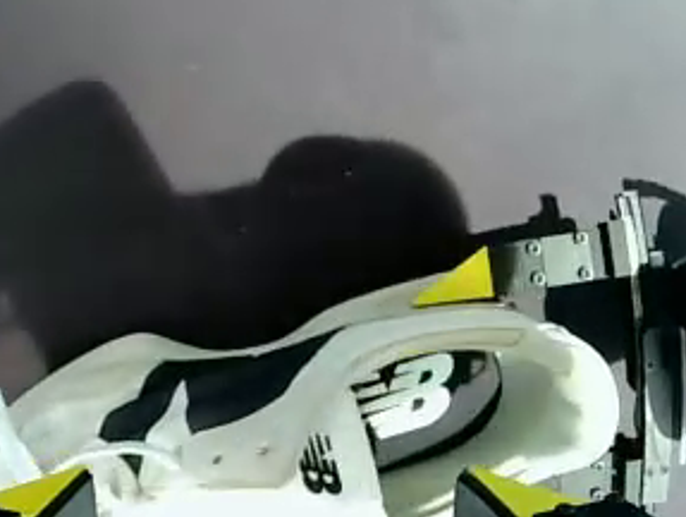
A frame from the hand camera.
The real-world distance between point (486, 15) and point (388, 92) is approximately nine centimetres.
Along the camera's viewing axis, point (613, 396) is fourteen centimetres out.
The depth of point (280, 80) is twenty-four centimetres.
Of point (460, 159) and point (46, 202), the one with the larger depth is point (460, 159).
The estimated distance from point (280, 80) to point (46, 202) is thirteen centimetres.
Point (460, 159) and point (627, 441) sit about sixteen centimetres from each other.
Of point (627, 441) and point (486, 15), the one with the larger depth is point (486, 15).
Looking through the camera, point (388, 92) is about twenty-five centimetres away.
